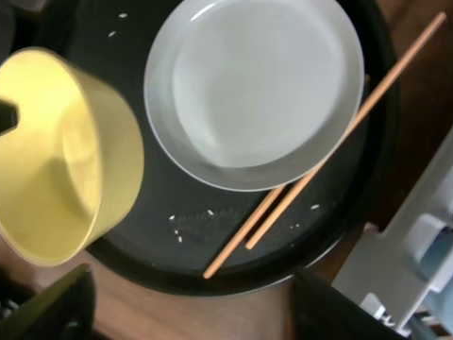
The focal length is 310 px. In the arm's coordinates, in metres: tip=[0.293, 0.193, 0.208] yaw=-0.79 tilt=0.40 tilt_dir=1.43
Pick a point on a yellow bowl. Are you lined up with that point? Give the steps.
Yellow bowl: pixel (62, 165)
Spot straight below the gripper: (239, 184)
Gap right in the image ≈ -0.122 m
Gap up in the image ≈ 0.023 m
Image right, in the arm's axes = (cos(yaw), sin(yaw)) = (cos(-0.79), sin(-0.79)) = (0.704, -0.710)
Image up, in the arm's axes = (-sin(yaw), cos(yaw)) = (0.710, 0.704)
Move = gap right × image right + gap up × image up = -0.122 × (0.704, -0.710) + 0.023 × (0.710, 0.704) = (-0.070, 0.103) m
New position = tip + move = (0.293, 0.193) + (-0.070, 0.103) = (0.223, 0.296) m
Distance to move = √((-0.070)² + 0.103²) = 0.125 m
Lined up (within 0.02 m)? 0.125 ≥ 0.02, so no
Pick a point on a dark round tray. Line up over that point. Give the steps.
Dark round tray: pixel (194, 212)
Spot straight below the gripper: (239, 184)
Gap right in the image ≈ -0.047 m
Gap up in the image ≈ -0.033 m
Image right, in the arm's axes = (cos(yaw), sin(yaw)) = (cos(-0.79), sin(-0.79)) = (0.704, -0.710)
Image up, in the arm's axes = (-sin(yaw), cos(yaw)) = (0.710, 0.704)
Move = gap right × image right + gap up × image up = -0.047 × (0.704, -0.710) + (-0.033) × (0.710, 0.704) = (-0.057, 0.010) m
New position = tip + move = (0.293, 0.193) + (-0.057, 0.010) = (0.236, 0.203) m
Distance to move = √((-0.057)² + 0.010²) = 0.058 m
Lined up before the move (within 0.02 m)? 0.058 ≥ 0.02, so no
